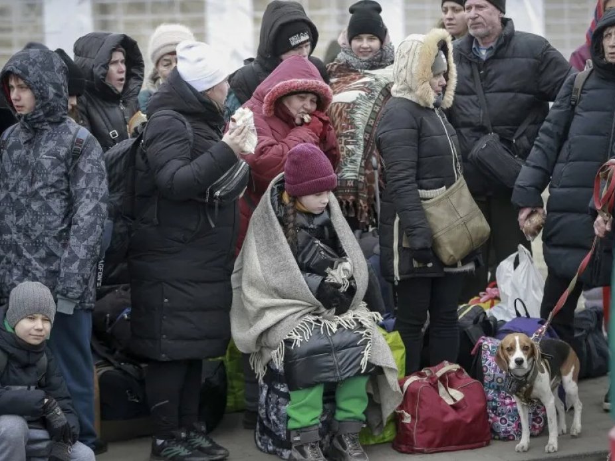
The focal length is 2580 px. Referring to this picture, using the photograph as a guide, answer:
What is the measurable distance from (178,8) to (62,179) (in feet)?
65.2

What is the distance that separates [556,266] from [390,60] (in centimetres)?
261

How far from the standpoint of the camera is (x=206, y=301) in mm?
13053

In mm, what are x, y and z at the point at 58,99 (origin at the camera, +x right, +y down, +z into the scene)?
(-1234, -648, 12792)

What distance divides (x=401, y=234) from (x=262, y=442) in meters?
1.56

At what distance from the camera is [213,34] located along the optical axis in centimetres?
3195

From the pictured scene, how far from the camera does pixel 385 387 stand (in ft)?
43.9

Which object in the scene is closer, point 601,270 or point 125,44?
point 601,270

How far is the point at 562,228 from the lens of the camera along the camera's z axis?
14.5 meters

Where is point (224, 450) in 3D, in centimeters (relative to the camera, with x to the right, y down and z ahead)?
(-43, 114, 1335)

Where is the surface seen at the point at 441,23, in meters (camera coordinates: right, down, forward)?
(1.02, -1.57, 19.50)

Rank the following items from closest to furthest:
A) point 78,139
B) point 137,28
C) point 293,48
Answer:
1. point 78,139
2. point 293,48
3. point 137,28

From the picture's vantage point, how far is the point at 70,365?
13.0m

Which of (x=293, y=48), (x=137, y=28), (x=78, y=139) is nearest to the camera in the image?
(x=78, y=139)

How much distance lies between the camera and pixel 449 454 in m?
13.5

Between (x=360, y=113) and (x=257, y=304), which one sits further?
(x=360, y=113)

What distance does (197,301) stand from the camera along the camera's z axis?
1301 centimetres

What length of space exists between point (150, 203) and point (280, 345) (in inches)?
39.0

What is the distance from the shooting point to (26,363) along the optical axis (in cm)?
1185

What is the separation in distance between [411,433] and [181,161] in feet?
6.55

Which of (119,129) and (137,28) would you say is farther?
(137,28)

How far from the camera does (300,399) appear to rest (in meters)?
12.8

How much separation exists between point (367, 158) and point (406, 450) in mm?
2772
